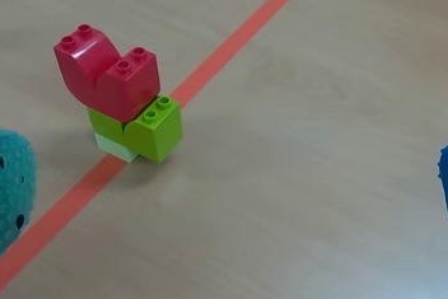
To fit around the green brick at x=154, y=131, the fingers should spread 5.0 centimetres.
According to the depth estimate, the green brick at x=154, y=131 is 36.2 centimetres from the camera.
